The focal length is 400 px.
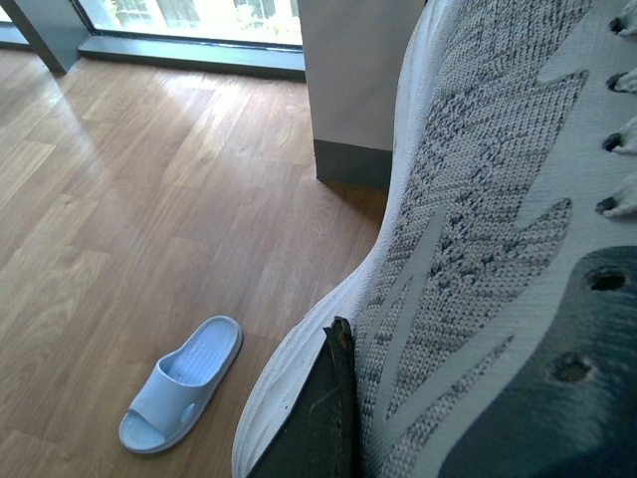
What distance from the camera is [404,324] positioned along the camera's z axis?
0.078 meters

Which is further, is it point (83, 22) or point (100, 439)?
point (83, 22)

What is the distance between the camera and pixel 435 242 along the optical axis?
8.2cm

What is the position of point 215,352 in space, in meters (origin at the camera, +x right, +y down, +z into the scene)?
(-0.165, 0.176, 0.637)

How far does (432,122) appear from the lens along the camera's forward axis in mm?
106

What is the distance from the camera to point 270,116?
1010 millimetres

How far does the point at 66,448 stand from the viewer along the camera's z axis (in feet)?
1.923

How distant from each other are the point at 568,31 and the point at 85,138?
3.758 ft

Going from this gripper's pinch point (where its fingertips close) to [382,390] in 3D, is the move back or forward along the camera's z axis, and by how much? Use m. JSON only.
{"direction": "back", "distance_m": 0.028}

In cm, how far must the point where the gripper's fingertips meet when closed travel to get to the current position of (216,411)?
57.4

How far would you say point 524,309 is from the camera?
0.203ft

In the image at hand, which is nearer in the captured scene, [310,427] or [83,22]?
[310,427]

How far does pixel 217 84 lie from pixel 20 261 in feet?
2.158

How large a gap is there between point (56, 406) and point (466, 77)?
756mm

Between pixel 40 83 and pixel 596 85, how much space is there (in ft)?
4.863

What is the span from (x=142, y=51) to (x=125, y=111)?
193 mm

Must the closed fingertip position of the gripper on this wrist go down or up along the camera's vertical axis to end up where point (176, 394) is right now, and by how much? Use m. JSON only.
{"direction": "down", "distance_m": 0.201}

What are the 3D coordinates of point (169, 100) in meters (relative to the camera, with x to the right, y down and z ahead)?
(-0.406, -0.390, 1.080)

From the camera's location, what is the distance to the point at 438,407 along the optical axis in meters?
0.062

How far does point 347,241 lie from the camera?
2.545ft

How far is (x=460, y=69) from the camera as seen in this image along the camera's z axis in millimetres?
104

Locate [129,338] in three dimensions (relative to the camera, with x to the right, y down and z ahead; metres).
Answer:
(-0.323, 0.163, 0.677)

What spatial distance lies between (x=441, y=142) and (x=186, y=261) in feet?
2.359

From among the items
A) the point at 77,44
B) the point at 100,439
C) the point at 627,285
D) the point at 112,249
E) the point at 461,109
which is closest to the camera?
the point at 627,285

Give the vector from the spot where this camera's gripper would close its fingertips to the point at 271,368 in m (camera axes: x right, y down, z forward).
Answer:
(-0.025, 0.022, 0.033)

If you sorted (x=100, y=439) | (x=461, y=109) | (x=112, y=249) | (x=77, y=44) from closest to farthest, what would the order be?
(x=461, y=109), (x=100, y=439), (x=112, y=249), (x=77, y=44)
